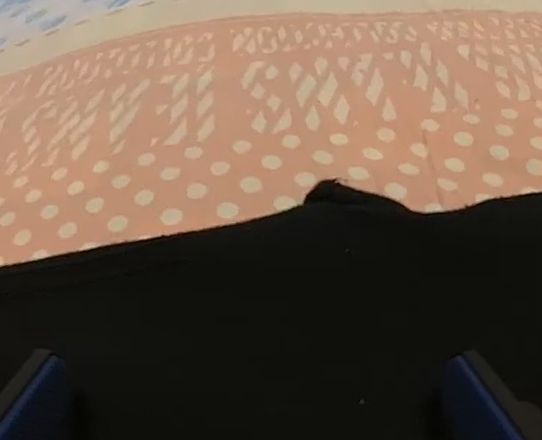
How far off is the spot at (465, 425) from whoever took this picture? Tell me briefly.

Seen from the camera, the spot at (465, 425) lies at a depth of 9.2 centimeters.

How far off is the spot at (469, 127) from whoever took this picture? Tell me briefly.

Seen from the camera, the spot at (469, 127) lies at a depth of 22.0 centimeters.

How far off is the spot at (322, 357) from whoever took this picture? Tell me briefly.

Seen from the camera, the spot at (322, 357) lies at a depth of 12.8 centimeters.

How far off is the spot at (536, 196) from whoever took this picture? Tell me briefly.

Seen from the camera, the spot at (536, 196) lies at a depth of 15.8 centimeters.

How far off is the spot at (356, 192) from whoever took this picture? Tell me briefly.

Seen from the camera, the spot at (356, 192) lies at a depth of 16.6 centimeters.

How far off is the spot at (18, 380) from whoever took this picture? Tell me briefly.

Seen from the camera, the spot at (18, 380) lies at a depth of 8.9 centimeters.

